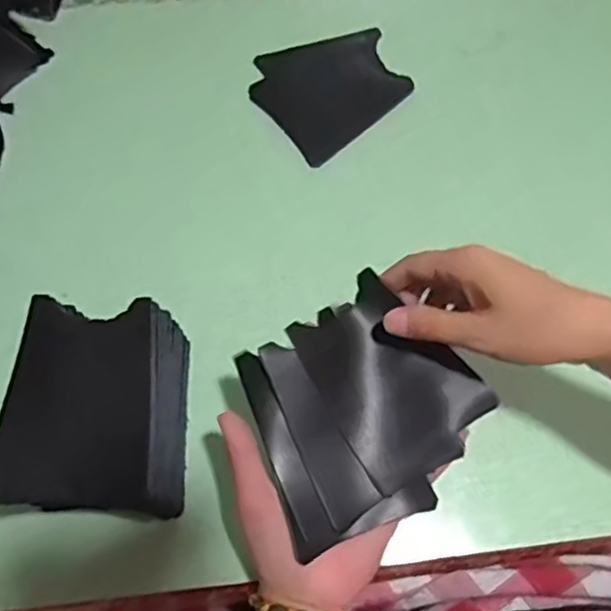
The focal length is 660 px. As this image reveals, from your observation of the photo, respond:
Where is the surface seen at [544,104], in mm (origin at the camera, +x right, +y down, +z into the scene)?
(209, -175, 569)

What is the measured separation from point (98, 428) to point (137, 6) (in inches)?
16.19

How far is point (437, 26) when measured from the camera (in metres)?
0.602

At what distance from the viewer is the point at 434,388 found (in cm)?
40.3

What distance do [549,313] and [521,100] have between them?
0.954ft

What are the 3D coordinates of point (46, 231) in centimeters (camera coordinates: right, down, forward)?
(-20.4, -5.9, 52.4)

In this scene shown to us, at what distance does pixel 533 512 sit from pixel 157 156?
403 millimetres

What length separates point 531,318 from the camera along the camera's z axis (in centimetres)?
35.0

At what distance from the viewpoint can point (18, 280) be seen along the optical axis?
1.668ft

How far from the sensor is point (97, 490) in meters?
0.377

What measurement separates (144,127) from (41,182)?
95 millimetres

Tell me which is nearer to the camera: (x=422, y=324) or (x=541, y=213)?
(x=422, y=324)

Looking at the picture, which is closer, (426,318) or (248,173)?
(426,318)

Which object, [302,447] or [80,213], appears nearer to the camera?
[302,447]

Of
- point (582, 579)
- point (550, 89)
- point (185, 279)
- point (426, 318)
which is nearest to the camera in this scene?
point (426, 318)

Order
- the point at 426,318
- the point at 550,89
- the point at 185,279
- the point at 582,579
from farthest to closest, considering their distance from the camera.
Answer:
the point at 550,89 > the point at 185,279 > the point at 582,579 > the point at 426,318

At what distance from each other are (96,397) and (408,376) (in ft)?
0.616

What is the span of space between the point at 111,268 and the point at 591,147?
0.408m

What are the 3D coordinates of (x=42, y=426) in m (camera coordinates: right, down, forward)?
(-0.151, 0.070, 0.380)

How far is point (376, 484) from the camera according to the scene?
0.395 m

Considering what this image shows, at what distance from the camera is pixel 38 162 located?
546 millimetres

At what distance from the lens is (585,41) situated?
59.2 cm

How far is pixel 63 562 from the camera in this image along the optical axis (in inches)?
16.76
